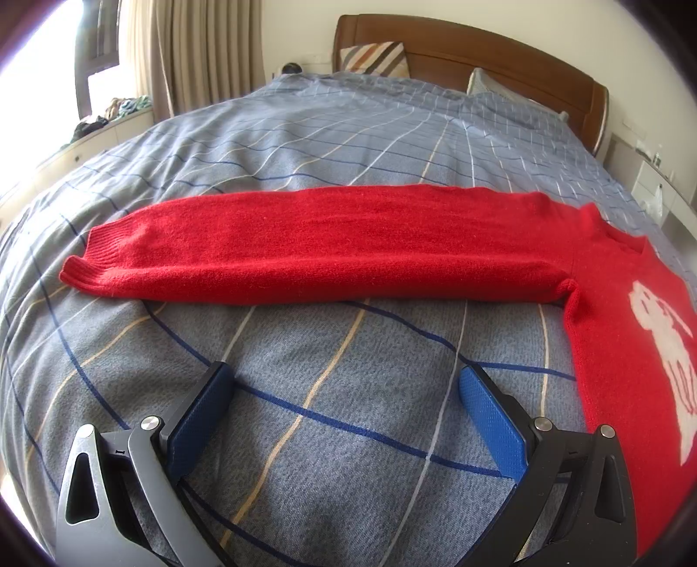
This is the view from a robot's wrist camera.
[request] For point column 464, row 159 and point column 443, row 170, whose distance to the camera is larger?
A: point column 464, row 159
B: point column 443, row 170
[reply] A: point column 464, row 159
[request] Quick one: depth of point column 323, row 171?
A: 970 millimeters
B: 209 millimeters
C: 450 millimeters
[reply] B: 209 millimeters
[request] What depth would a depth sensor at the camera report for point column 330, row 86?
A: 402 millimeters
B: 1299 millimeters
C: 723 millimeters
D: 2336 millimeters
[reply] C: 723 millimeters
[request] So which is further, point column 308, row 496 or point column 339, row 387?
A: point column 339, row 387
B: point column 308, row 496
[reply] A: point column 339, row 387
